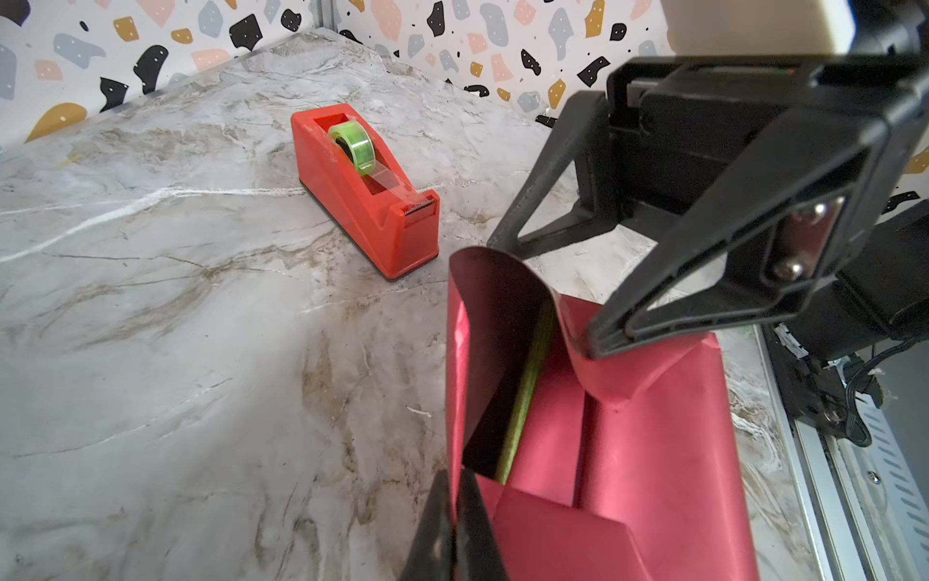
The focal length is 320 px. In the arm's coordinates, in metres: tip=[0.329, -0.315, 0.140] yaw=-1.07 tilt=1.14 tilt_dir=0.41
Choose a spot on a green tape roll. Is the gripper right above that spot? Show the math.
Green tape roll: pixel (350, 136)
Spot straight below the gripper: (412, 539)
Gap right in the image ≈ -0.079 m
Gap up in the image ≈ 0.250 m
Image right, in the arm's axes = (cos(yaw), sin(yaw)) = (cos(-1.07), sin(-1.07)) = (0.480, -0.877)
Image up, in the arm's axes = (-sin(yaw), cos(yaw)) = (0.877, 0.480)
Move = gap right · image right + gap up · image up = -0.079 · (0.480, -0.877) + 0.250 · (0.877, 0.480) = (0.181, 0.189) m
Target = tip + move = (0.329, -0.315) + (0.181, 0.189) = (0.510, -0.126) m
Length of the move = √(0.181² + 0.189²) = 0.262 m
Lined up (within 0.02 m)? 0.262 ≥ 0.02, so no
